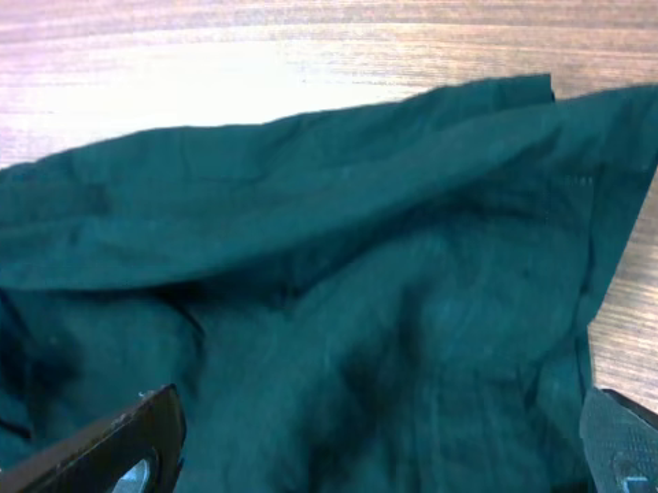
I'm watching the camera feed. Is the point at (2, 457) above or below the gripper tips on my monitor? The point at (2, 457) appears below the gripper tips in the camera image.
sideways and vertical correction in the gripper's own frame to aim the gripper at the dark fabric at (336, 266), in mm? The alignment correction needed for the dark fabric at (336, 266) in gripper coordinates is 32 millimeters to the left and 42 millimeters down.
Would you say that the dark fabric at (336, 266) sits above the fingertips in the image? Yes.
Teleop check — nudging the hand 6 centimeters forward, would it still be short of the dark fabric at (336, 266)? Yes.
